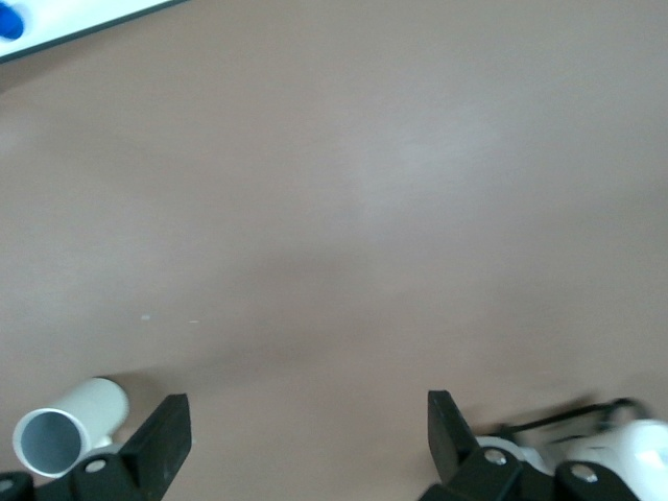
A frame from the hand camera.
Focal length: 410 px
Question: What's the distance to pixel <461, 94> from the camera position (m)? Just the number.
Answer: 0.507

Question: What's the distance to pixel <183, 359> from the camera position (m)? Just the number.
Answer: 0.547

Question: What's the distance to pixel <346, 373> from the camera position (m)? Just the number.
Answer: 0.544

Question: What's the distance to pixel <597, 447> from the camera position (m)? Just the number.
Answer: 0.454

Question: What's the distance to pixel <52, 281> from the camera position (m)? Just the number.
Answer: 0.540

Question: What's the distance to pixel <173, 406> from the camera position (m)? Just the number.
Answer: 0.137

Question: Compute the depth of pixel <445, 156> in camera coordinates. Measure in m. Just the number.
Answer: 0.514

